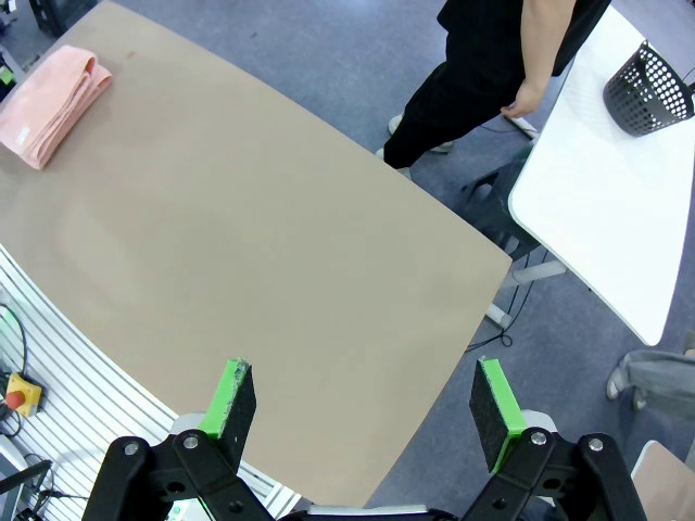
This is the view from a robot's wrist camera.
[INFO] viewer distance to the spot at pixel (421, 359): 69 centimeters
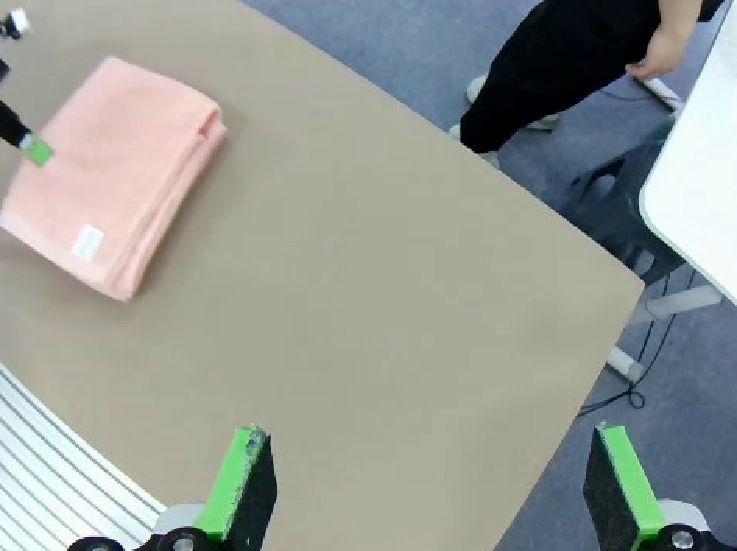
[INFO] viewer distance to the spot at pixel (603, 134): 178 centimeters
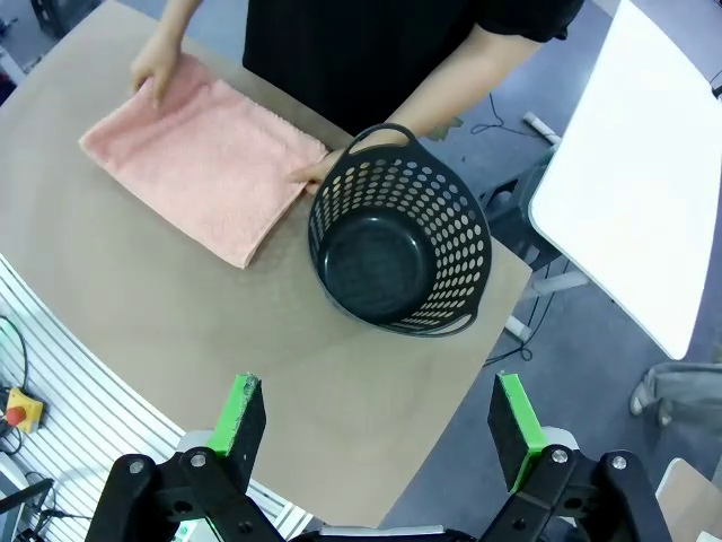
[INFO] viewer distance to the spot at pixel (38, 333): 70 centimeters
